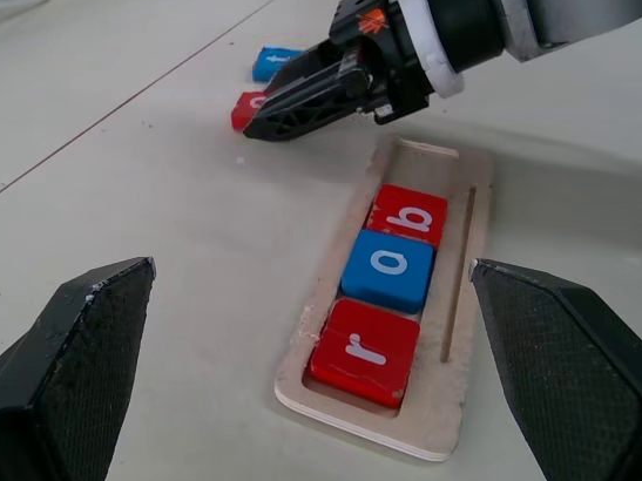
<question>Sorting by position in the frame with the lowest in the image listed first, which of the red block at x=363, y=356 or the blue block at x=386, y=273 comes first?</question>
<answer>The red block</answer>
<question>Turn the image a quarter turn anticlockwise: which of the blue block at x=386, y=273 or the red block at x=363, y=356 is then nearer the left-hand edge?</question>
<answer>The blue block</answer>
